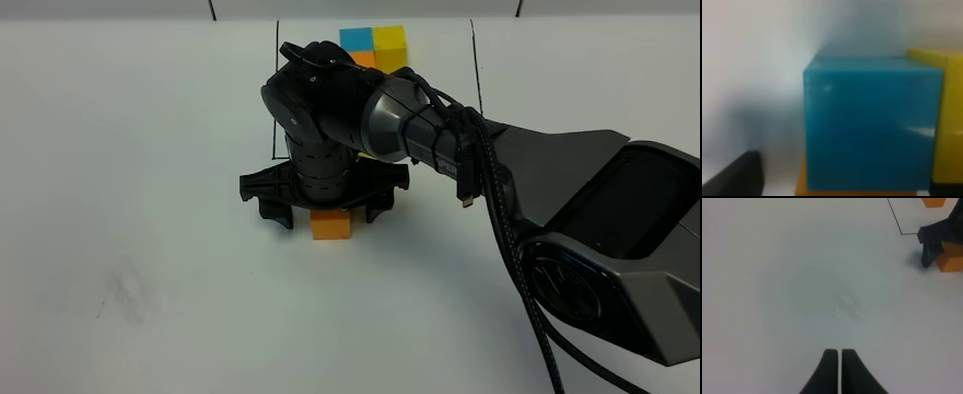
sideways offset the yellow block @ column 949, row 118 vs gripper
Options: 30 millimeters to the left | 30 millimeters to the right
30 millimeters to the right
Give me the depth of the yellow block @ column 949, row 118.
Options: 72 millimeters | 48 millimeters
72 millimeters
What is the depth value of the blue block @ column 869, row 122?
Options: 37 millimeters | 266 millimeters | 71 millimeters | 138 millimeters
71 millimeters
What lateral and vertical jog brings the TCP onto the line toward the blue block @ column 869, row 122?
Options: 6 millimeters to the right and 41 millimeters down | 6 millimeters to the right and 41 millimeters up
6 millimeters to the right and 41 millimeters up
